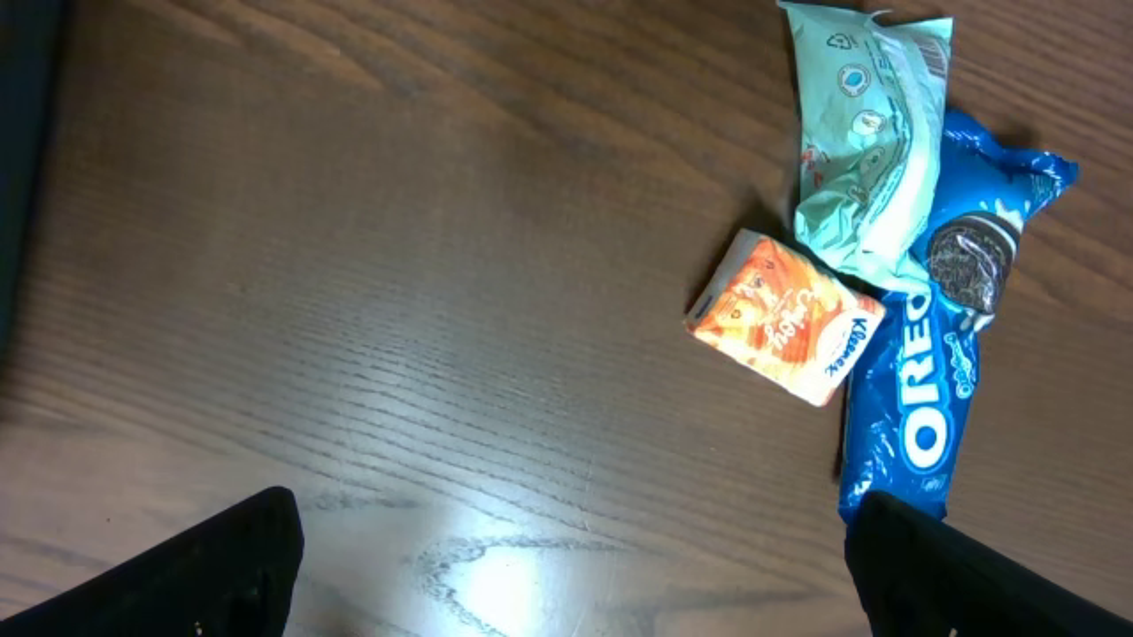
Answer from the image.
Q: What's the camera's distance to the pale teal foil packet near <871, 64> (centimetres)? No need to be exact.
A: It's about 23 centimetres away.
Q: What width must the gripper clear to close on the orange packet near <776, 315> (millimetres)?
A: It measures about 51 millimetres.
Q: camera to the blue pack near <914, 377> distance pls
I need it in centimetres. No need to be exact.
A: Close to 26 centimetres.
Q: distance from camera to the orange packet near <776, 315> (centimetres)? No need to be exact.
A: Depth: 25 centimetres.
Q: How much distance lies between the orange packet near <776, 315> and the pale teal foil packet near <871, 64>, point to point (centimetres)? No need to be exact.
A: It comes to 11 centimetres.
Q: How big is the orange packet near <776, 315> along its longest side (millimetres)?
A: About 73 millimetres, I think.
